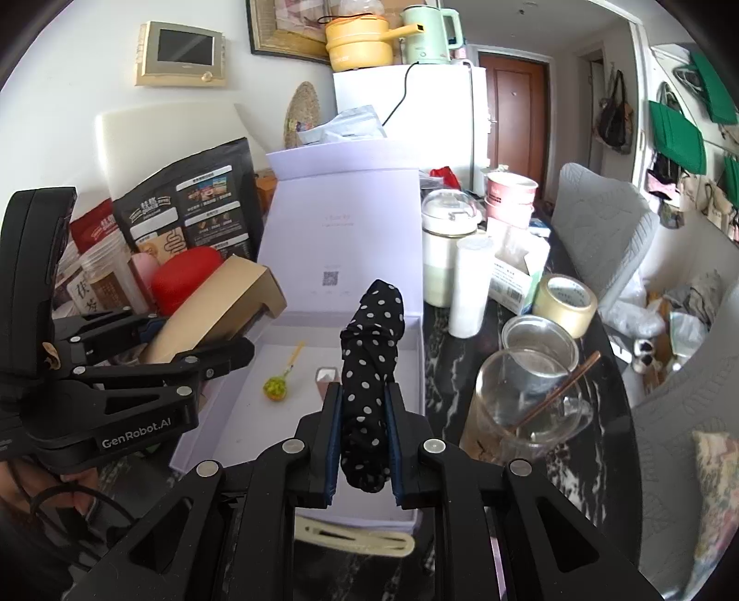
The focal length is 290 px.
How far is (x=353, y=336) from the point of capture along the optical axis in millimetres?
126

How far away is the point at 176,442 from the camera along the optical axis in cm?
26.8

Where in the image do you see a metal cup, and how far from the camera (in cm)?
(541, 342), 31.2 cm

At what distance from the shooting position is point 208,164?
310mm

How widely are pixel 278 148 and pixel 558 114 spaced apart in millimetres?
3335

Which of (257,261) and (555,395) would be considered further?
(257,261)

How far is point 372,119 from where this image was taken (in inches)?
17.86

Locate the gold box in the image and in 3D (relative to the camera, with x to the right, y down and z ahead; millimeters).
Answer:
(222, 305), at (-82, -6, 151)

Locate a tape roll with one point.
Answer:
(566, 303)

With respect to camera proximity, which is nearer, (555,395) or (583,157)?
(555,395)

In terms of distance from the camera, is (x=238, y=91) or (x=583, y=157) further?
(x=583, y=157)

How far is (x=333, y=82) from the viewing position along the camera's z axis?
858 mm

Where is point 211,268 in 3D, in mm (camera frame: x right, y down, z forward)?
(-174, -54, 291)

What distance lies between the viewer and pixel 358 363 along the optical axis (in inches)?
4.64

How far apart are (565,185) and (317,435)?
33.65 inches

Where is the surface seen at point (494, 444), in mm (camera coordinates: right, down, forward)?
(90, 88, 166)

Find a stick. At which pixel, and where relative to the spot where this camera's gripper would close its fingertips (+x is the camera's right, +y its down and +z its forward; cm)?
(276, 387), offset (-9.8, 4.3, 17.0)

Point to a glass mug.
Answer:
(522, 407)

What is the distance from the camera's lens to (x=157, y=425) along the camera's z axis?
84mm

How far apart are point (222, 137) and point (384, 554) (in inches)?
28.05

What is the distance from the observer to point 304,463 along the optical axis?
0.071 meters

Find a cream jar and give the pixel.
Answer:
(444,245)

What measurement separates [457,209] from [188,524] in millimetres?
370
